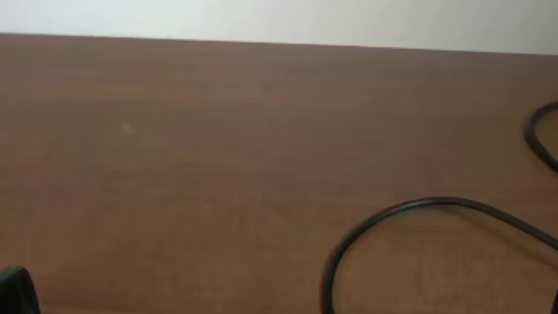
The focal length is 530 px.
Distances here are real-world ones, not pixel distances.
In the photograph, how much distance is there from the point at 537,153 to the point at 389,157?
12.7 centimetres

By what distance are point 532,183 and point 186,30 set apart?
1.348 ft

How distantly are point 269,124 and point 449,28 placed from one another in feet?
0.883

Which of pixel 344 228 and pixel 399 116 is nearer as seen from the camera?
pixel 344 228

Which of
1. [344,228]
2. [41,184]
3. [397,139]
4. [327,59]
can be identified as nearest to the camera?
[344,228]

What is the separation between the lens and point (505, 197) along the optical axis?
39.2 cm

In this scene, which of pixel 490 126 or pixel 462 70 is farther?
pixel 462 70

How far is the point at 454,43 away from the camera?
607mm

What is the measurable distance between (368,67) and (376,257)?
287 mm

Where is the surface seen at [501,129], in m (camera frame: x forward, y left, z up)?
(0.470, -0.202, 0.025)

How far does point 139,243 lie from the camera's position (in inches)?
13.81

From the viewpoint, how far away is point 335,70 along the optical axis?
0.565 metres

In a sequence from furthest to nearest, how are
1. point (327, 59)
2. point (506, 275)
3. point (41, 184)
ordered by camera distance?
point (327, 59) → point (41, 184) → point (506, 275)

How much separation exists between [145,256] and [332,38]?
371 millimetres

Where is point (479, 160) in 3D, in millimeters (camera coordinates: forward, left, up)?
(431, -165, -2)

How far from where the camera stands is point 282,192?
395mm

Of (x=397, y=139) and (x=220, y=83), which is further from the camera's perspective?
(x=220, y=83)

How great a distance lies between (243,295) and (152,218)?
0.094 meters

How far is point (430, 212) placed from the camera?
37.7 centimetres

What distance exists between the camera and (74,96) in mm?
509

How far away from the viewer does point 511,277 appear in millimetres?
327

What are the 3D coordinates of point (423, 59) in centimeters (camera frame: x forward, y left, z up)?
(59.2, -16.6, 11.2)

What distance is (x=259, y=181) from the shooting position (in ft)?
1.332
